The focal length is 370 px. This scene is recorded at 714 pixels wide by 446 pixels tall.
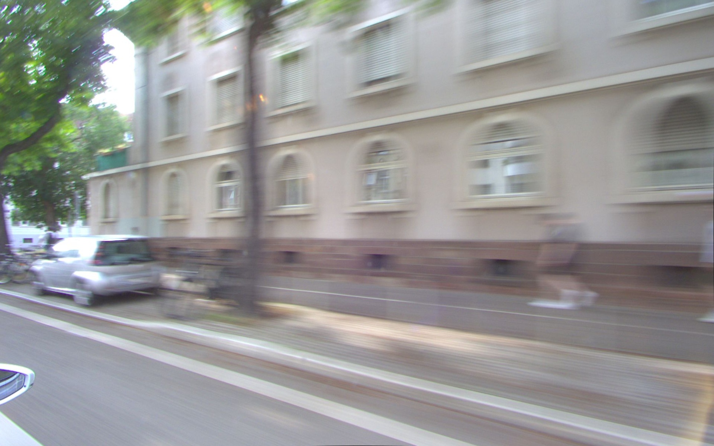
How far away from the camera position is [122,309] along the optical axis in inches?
289

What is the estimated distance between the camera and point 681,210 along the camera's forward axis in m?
6.36

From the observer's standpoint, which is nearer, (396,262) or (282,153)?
(396,262)

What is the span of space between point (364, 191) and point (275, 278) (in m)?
3.71

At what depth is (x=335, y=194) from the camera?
1025cm

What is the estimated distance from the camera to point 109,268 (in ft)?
25.7

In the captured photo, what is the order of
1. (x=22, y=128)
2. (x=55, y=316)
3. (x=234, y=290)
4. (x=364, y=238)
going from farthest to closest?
(x=22, y=128)
(x=364, y=238)
(x=55, y=316)
(x=234, y=290)

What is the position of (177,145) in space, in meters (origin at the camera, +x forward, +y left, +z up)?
(14.29, 7.03, 3.17)

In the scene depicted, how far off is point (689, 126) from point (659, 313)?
3.18m

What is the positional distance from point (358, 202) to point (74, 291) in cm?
680

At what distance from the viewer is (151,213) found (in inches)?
599

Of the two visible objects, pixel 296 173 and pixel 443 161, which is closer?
pixel 443 161

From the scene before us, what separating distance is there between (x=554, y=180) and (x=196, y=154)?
38.8 ft

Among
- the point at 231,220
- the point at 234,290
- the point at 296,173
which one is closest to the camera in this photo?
the point at 234,290

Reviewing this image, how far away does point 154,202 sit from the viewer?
49.8 ft

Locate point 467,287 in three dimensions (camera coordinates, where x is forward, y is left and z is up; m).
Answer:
(8.20, -2.47, -1.25)

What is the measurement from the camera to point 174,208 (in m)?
14.6

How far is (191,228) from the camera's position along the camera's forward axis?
13.8 metres

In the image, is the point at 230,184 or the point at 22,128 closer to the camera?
the point at 230,184

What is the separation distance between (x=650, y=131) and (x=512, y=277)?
357 cm

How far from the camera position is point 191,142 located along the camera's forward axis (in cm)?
1384

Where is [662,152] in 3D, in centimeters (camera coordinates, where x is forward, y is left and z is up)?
(658, -549, 133)

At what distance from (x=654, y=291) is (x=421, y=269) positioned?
4386 millimetres
